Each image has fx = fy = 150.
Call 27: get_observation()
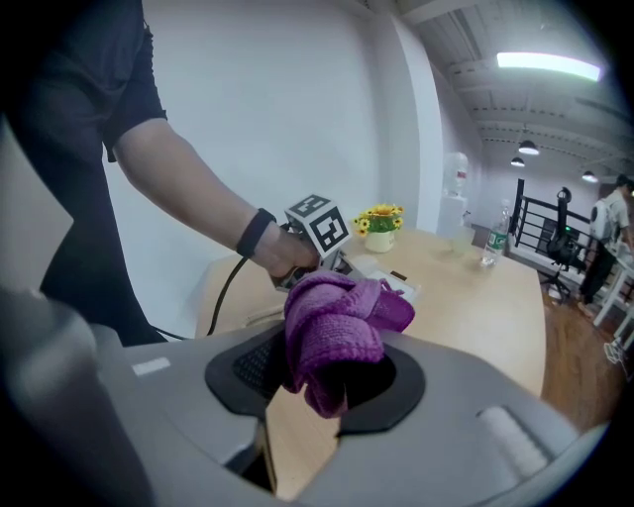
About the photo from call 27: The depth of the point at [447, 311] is 26.6 cm.
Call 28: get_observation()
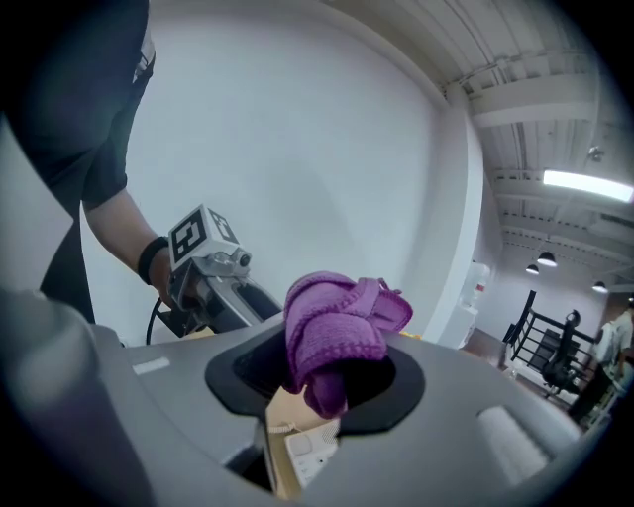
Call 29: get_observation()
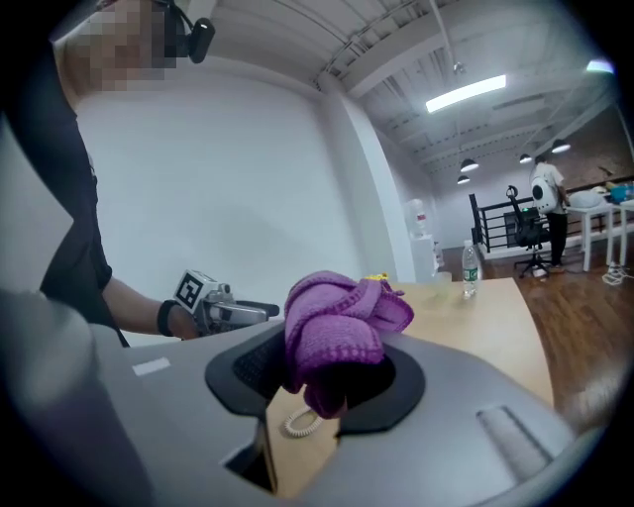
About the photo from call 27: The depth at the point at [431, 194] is 104.1 cm.
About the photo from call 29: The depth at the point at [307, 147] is 105.5 cm.
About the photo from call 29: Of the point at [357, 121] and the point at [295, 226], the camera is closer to the point at [295, 226].
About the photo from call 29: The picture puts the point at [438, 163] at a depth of 378.0 cm.
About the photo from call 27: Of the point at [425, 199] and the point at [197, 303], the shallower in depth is the point at [197, 303].
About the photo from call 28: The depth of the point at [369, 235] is 80.2 cm.
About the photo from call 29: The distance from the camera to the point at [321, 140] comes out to 117.4 cm.
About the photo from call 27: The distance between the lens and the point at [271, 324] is 9.1 cm.
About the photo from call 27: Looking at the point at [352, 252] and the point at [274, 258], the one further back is the point at [352, 252].
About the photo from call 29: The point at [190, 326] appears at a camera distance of 21.3 cm.
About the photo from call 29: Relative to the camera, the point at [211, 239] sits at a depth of 59.7 cm.
